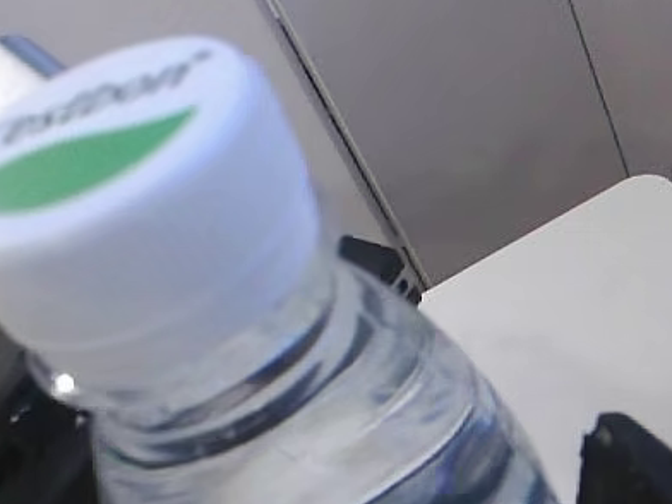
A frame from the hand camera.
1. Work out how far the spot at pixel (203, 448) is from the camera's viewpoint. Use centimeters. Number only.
9.6
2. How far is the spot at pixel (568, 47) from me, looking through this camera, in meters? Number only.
1.050
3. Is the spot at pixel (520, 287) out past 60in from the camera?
no
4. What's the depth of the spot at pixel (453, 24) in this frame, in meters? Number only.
1.011
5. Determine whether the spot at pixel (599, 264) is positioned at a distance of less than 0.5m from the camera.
no
